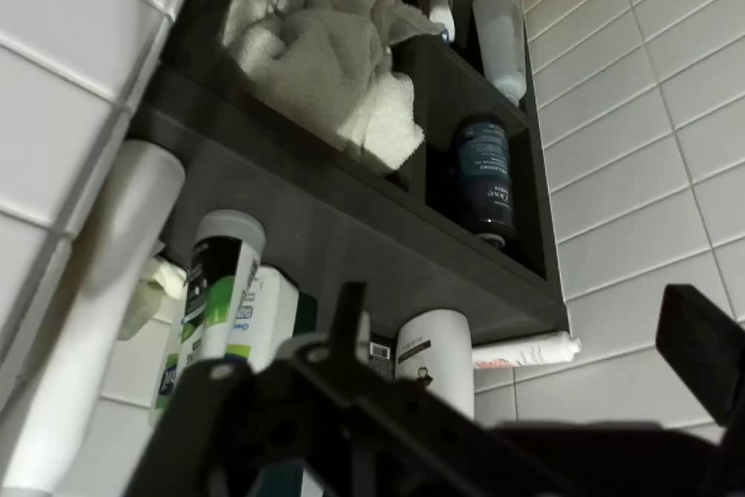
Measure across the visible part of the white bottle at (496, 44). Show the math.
Physical size ≈ 6.2 cm
Edges: (480, 47), (522, 40)
Size in the image = √((522 - 480)² + (47 - 40)²) = 43 px
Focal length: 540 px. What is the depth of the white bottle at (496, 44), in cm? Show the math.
Depth = focal length · physical size / size in the image = 540 · 6.2 / 43 = 77.9 cm
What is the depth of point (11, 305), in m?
0.200
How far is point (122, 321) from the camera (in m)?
0.275
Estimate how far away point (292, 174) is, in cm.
36.9
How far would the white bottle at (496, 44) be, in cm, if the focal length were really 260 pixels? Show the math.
Depth = focal length · physical size / size in the image = 260 · 6.2 / 43 = 37.5 cm
